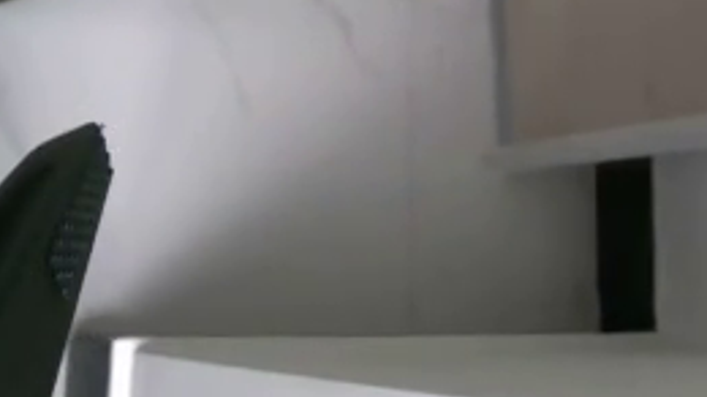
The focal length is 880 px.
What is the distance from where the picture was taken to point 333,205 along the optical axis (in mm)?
996

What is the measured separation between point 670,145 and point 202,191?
53.9cm

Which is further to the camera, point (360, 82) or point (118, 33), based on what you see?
point (360, 82)

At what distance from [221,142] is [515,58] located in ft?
1.492

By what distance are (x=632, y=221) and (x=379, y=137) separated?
0.437m

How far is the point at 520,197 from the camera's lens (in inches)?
47.27

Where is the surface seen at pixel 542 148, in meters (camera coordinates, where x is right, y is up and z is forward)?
(0.242, 0.066, 1.129)

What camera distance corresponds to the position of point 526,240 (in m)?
1.208

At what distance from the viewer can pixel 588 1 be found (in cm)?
109.3

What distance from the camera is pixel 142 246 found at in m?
0.848

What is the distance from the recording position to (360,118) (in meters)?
1.026

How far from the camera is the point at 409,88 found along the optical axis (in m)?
1.075

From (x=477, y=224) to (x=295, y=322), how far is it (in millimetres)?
307

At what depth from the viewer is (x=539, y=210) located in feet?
4.023

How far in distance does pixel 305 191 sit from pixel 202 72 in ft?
0.578

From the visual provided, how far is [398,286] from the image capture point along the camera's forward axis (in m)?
1.058

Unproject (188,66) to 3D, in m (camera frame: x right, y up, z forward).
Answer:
(-0.165, 0.133, 0.884)

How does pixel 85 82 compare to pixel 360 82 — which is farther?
pixel 360 82

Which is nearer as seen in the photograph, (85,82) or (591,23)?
(85,82)

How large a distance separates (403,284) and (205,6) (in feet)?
1.312

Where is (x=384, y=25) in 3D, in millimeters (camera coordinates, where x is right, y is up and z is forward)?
(37, 207, 1052)
